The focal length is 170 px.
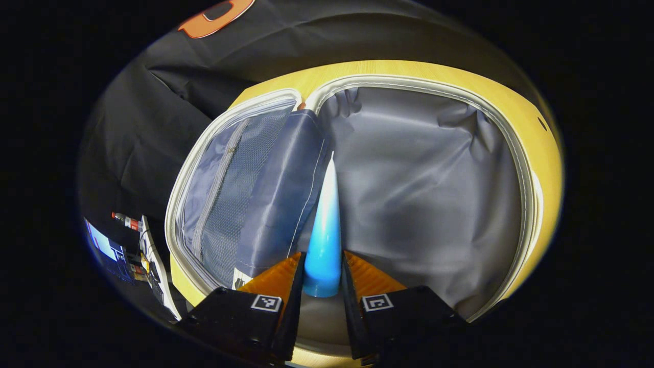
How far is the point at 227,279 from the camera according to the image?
0.376 ft

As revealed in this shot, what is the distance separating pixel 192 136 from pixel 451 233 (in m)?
0.806

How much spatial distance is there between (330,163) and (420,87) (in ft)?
0.442

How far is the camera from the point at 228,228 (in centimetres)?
13.9

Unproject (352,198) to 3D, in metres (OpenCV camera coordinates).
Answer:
(0.025, 0.013, 0.150)

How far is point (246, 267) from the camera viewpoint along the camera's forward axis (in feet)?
0.303

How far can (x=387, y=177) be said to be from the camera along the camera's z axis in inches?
5.88

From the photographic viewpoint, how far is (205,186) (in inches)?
7.21

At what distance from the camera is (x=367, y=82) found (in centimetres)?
13.3

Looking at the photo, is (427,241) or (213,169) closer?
(427,241)

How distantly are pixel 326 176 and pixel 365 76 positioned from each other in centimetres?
12.8

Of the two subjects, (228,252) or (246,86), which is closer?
(228,252)

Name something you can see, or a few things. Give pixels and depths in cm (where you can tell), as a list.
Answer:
- suitcase [521,168]
- blue-and-white tube [327,225]: 12.3 cm
- mesh zip pocket [219,199]

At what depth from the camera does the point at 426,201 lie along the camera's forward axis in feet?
0.425

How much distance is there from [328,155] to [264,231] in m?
0.100

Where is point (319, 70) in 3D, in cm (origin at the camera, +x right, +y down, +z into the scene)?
(-1.6, -31.1, 29.4)

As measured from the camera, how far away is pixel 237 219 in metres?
0.139

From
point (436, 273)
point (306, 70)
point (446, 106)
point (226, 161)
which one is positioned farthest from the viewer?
point (306, 70)
